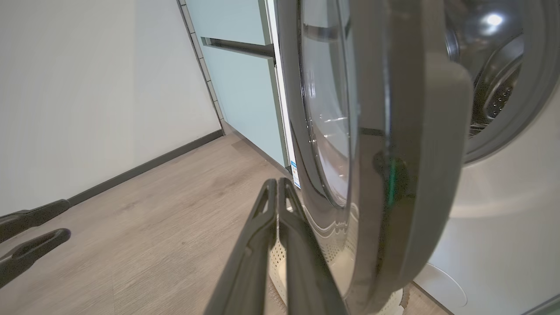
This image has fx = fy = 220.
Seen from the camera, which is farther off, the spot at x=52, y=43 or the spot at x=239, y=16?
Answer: spot at x=52, y=43
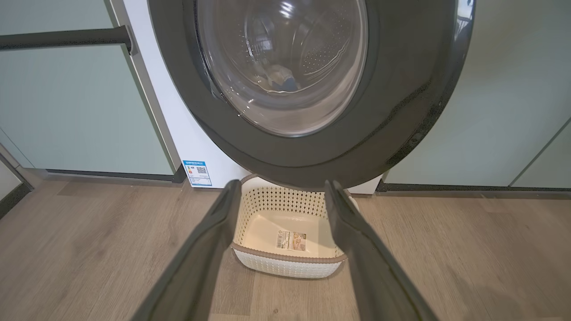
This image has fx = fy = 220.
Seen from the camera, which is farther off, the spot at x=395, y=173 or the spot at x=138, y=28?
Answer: spot at x=395, y=173
